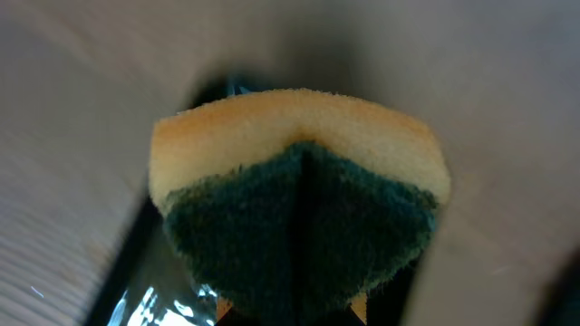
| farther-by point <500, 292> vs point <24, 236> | 0.051 m |
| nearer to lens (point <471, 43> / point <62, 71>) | point <62, 71> |
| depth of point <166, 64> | 0.231 m |
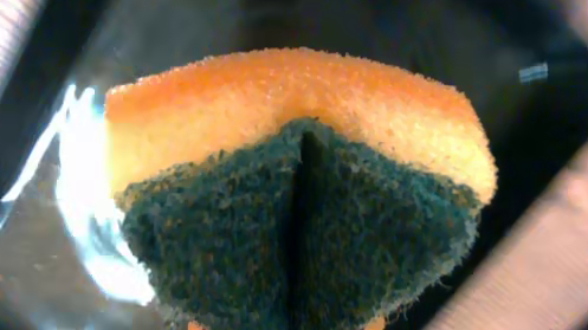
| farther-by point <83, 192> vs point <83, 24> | 0.026 m |
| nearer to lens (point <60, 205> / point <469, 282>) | point <60, 205> |
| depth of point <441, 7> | 0.155 m |
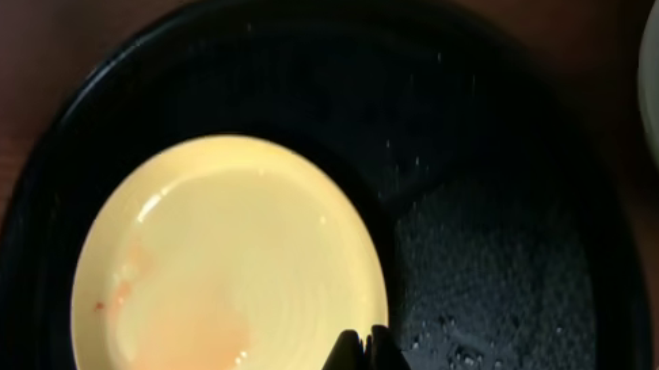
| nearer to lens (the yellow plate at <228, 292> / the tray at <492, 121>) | the tray |
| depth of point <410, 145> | 0.229 m |
